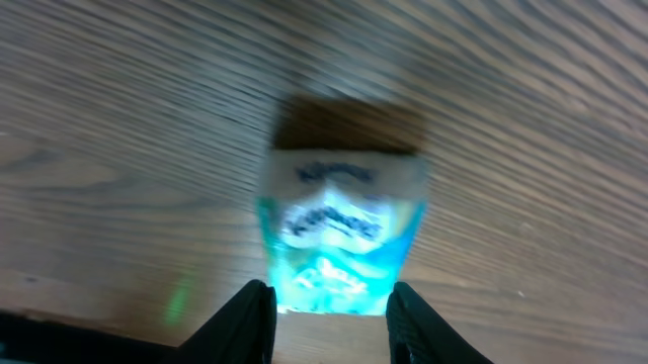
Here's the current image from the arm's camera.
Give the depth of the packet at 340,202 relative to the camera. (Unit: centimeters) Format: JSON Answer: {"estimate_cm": 9.2}
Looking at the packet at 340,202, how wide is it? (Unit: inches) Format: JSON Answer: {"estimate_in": 1.8}
